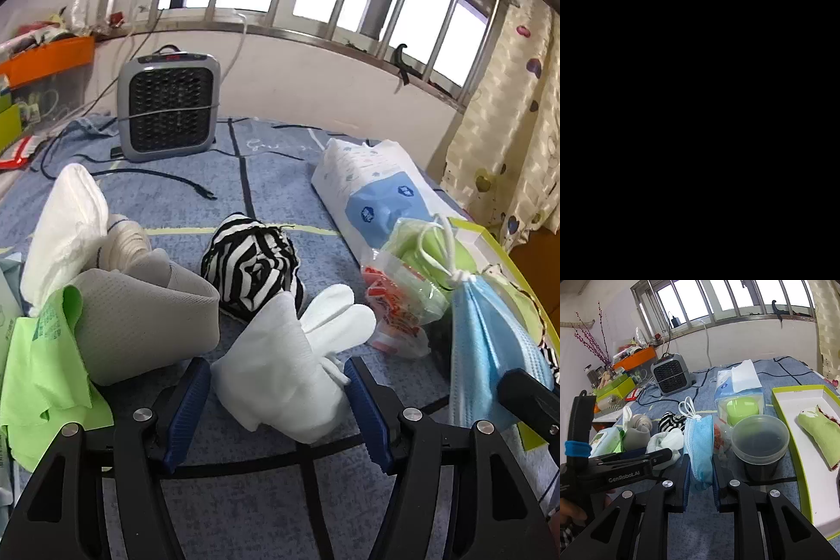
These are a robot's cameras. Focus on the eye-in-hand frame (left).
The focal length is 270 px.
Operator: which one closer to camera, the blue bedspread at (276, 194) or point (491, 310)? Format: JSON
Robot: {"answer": "point (491, 310)"}
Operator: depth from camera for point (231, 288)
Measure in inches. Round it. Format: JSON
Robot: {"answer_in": 6}
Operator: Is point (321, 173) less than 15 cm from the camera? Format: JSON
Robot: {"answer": false}
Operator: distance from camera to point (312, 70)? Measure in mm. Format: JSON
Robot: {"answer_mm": 479}
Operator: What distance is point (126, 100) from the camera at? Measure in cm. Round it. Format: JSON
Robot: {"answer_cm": 20}
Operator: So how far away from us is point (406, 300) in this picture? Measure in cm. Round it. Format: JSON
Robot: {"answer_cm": 17}
